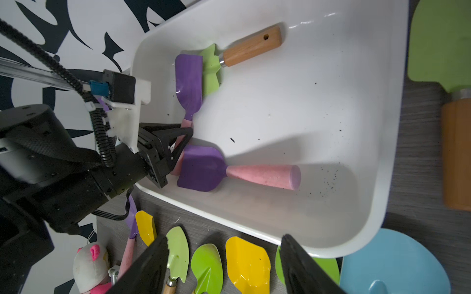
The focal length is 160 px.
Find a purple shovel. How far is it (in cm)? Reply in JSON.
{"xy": [189, 81], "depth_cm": 28.6}
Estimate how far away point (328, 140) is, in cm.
19.0
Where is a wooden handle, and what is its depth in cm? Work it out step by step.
Pixel: (250, 46)
Edges: (223, 58), (281, 34)
Size in the image = √((281 − 223)² + (58 − 34)²) = 63 px
Physical size ≈ 8.3 cm
Distance from the camera = focal length × physical size ÷ size in the image = 160 × 8.3 ÷ 63 = 21.1 cm
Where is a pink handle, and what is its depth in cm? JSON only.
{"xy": [265, 176], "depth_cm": 20.9}
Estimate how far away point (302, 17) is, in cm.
19.7
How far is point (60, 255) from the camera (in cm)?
54.8
